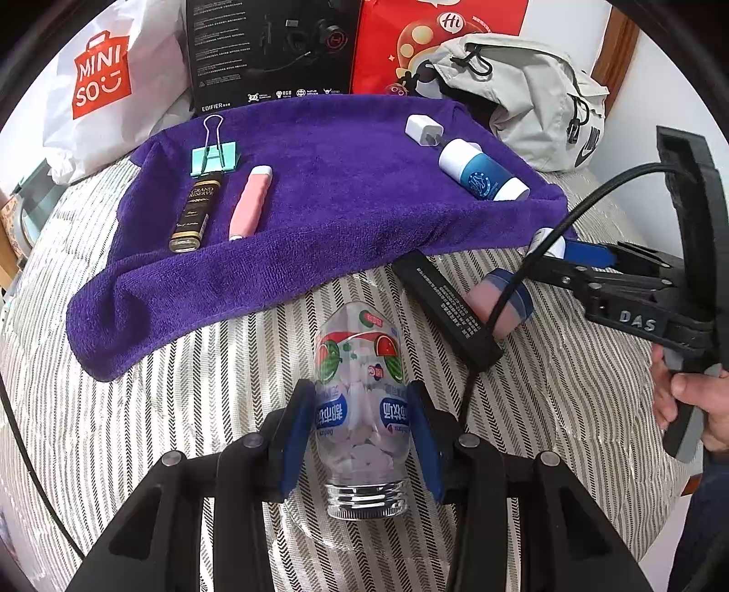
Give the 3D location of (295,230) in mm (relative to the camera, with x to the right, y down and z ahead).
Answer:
(-30, -40, 123)

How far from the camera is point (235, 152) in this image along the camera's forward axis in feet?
0.622

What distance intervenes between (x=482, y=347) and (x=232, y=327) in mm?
131

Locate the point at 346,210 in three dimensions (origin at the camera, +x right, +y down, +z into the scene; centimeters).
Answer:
(-0.9, -7.2, 18.1)

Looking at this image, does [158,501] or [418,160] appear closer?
[158,501]

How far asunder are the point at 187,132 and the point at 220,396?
25.2cm

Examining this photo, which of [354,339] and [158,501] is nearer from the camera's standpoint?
[158,501]

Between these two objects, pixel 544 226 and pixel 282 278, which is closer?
pixel 282 278

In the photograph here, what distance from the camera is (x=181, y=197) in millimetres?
175

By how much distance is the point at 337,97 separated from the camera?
0.229 meters

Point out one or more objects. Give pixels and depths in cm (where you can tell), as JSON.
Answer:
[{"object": "clear candy bottle", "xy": [362, 410]}, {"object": "striped bedspread", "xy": [182, 410], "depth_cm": 11.2}, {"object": "purple towel", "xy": [342, 205], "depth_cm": 18.3}]

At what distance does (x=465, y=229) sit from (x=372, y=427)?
0.132 meters

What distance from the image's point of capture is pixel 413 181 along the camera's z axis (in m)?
0.207

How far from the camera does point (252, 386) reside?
12.3cm

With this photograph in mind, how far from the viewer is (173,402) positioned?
4.43 inches

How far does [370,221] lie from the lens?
13.2 cm

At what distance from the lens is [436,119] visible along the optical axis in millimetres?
266

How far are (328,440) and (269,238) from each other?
0.089 metres
